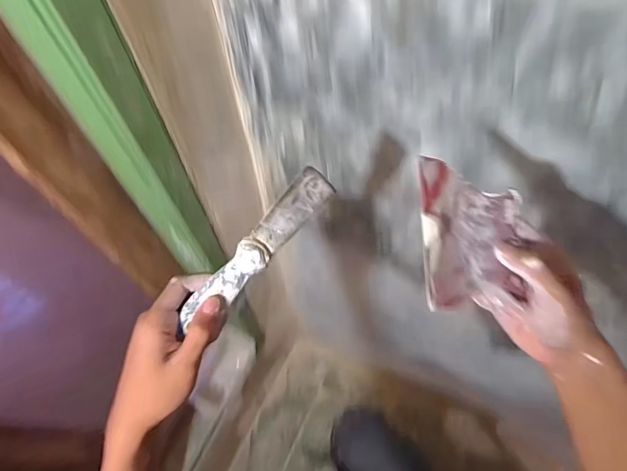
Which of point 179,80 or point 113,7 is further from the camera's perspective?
point 179,80

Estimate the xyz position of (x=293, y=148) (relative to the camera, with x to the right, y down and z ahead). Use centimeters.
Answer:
(-3.1, -13.4, 61.9)

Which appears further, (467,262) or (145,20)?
(145,20)

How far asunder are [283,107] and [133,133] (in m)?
0.207

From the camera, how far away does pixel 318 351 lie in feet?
5.563

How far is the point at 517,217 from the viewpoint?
13.95 inches

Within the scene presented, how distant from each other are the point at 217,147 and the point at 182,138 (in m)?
0.085

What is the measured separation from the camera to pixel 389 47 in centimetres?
40.1

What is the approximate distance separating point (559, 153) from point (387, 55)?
20.8cm

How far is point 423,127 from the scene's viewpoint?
0.471 m

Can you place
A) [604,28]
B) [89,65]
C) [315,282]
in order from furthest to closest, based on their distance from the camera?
1. [315,282]
2. [89,65]
3. [604,28]

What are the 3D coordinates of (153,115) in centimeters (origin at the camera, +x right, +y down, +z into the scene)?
(-17.4, -13.0, 43.3)

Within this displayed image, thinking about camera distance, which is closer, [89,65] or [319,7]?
[89,65]

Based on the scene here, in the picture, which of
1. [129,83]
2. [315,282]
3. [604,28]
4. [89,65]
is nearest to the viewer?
[604,28]

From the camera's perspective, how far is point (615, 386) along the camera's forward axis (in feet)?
1.120

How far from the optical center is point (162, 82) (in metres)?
0.427

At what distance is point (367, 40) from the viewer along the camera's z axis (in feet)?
1.332

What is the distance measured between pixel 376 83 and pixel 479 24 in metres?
0.126

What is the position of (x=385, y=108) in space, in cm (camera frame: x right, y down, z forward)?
(8.6, -15.0, 47.3)

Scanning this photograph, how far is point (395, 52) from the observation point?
0.403 meters

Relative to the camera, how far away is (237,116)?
0.591 metres

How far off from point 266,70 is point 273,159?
0.184 metres

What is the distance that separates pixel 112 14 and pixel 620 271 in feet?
2.169
